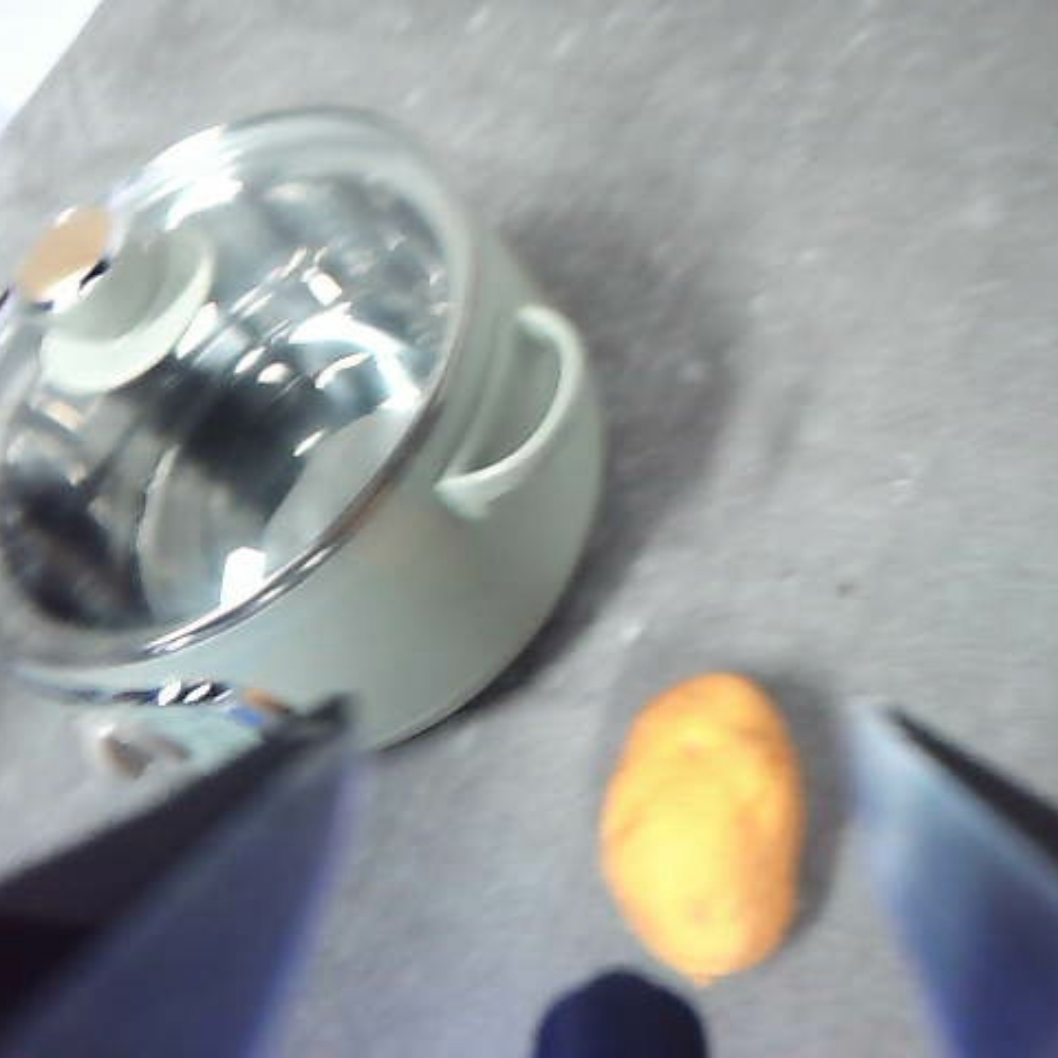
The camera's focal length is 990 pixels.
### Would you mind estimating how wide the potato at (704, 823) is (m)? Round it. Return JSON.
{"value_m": 0.07}

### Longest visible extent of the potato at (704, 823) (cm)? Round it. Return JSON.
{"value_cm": 10}

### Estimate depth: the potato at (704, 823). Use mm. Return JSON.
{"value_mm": 306}

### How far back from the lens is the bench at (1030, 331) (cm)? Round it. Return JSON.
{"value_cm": 40}

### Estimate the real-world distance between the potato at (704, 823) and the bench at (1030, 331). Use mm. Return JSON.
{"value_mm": 240}

